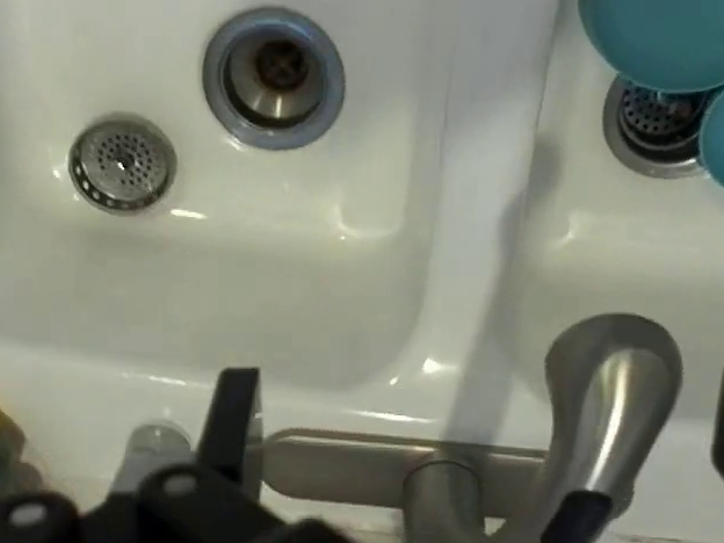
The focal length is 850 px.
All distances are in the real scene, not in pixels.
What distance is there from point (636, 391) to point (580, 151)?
1.366 feet

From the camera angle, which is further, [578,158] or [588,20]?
[578,158]

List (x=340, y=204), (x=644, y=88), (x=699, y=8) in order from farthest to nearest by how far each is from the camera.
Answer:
(x=340, y=204) → (x=644, y=88) → (x=699, y=8)

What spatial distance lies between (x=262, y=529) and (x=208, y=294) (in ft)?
1.930

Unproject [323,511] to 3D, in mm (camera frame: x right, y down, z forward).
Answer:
(-29, 178, 627)

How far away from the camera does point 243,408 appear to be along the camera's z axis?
0.137 meters

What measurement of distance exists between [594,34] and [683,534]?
1.190 feet

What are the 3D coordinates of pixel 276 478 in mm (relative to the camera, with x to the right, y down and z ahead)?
(-61, 149, 606)

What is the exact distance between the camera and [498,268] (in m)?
0.564

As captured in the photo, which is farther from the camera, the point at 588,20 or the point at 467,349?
the point at 588,20

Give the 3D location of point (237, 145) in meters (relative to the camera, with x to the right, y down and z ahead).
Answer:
(-0.105, -0.105, 0.712)

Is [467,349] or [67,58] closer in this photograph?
[467,349]

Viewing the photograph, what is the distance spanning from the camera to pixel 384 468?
59.1cm

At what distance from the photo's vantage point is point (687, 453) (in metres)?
0.573

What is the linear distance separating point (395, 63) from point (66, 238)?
305 millimetres

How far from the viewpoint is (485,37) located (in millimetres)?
493

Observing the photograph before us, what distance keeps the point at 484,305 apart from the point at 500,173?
9.2cm

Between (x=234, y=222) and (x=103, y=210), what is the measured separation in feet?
0.366

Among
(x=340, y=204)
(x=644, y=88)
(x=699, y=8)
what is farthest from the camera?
(x=340, y=204)

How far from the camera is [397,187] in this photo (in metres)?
0.715

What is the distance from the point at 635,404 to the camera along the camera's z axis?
1.068 feet

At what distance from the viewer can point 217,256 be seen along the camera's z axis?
714mm

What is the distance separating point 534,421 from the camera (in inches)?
22.54
